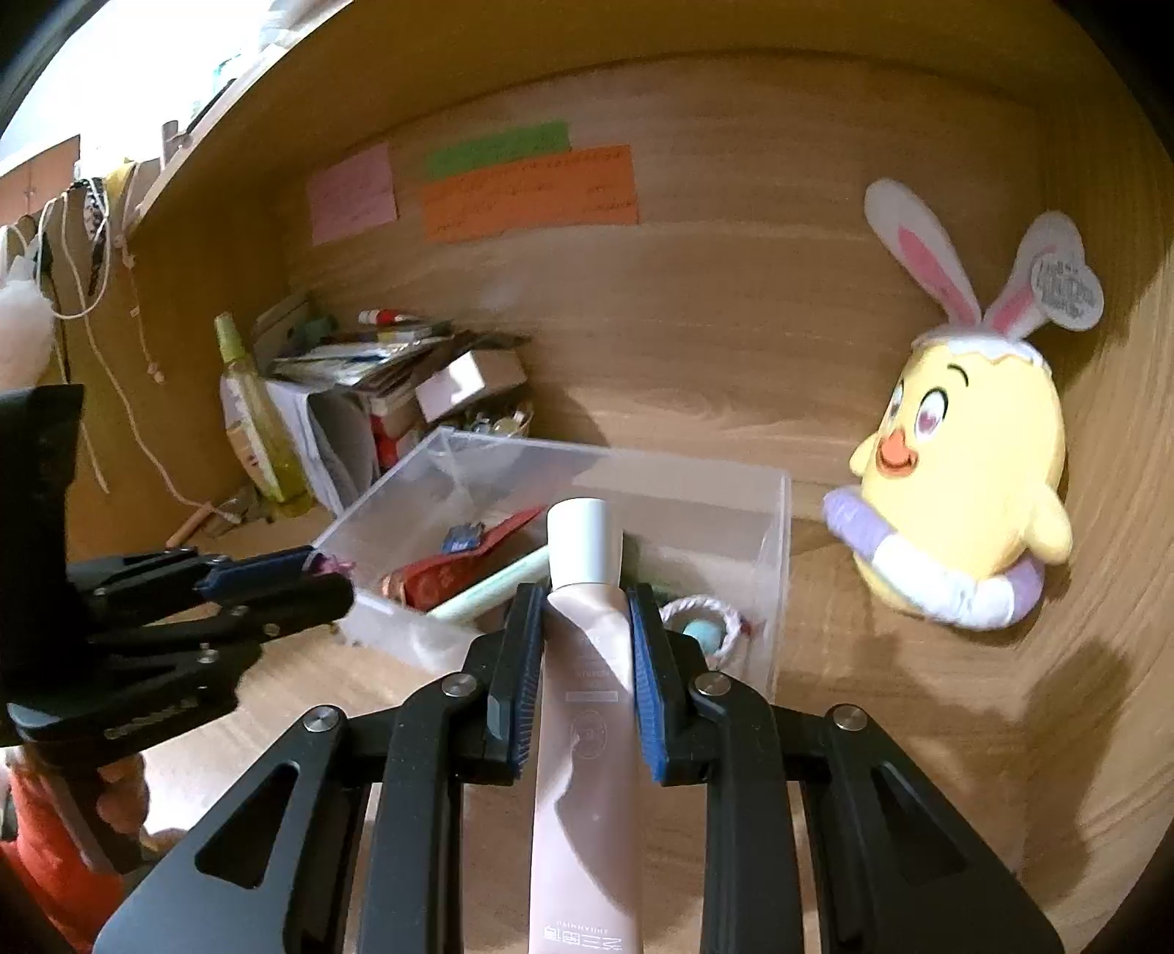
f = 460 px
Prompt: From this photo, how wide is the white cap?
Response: 20 millimeters.

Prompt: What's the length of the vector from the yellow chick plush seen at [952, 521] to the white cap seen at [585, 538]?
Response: 193 millimeters.

